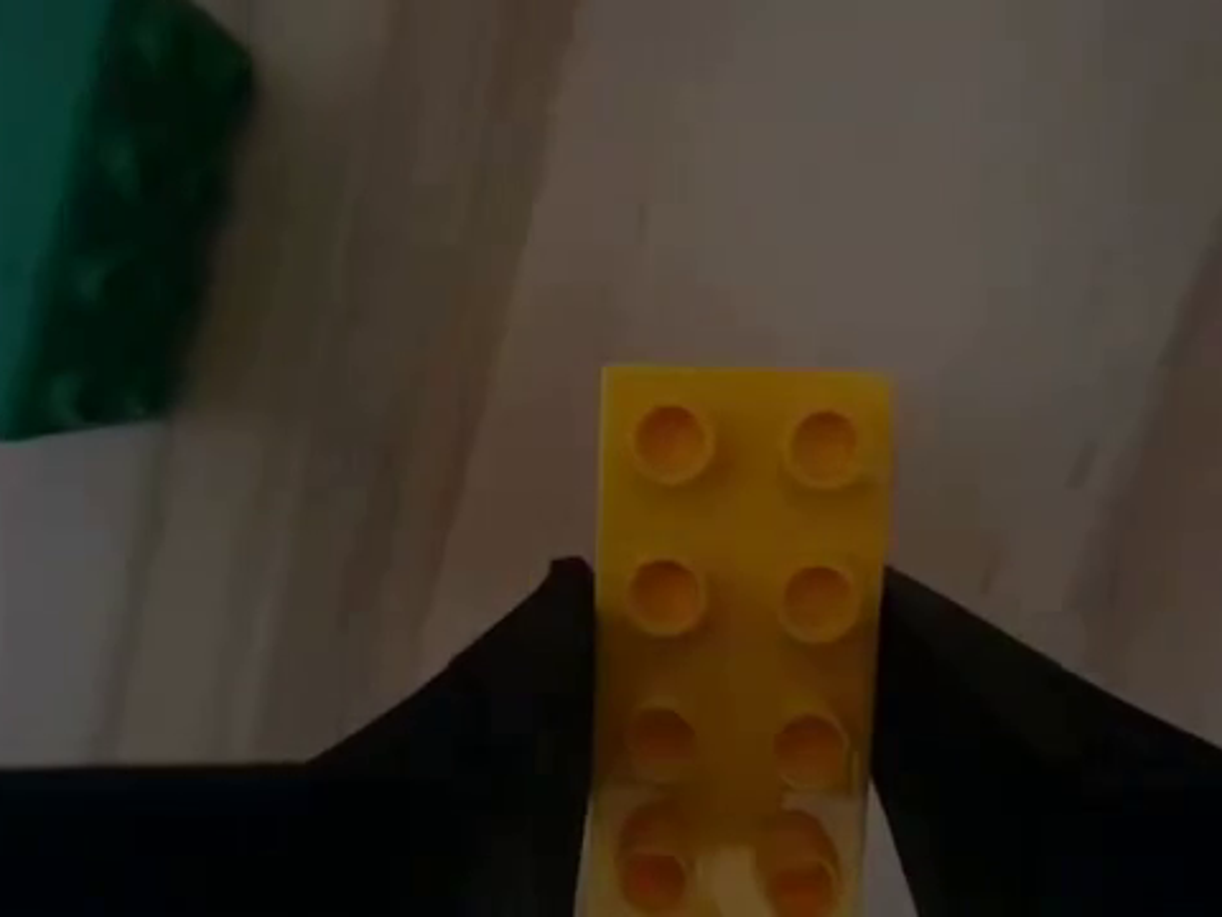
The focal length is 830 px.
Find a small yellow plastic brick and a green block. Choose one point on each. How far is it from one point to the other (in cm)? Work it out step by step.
Small yellow plastic brick: pixel (747, 449), depth ≈ 8.4 cm
Green block: pixel (90, 90), depth ≈ 10.1 cm
Difference across the image ≈ 9.1 cm
Depth difference = 10.1 - 8.4 = 1.7 cm
Straight-line distance = √(difference across the image² + depth difference²) = √(9.1² + 1.7²) = 9.3 cm
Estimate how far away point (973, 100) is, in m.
0.132
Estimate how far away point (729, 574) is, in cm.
8.5
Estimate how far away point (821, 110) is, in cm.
13.2
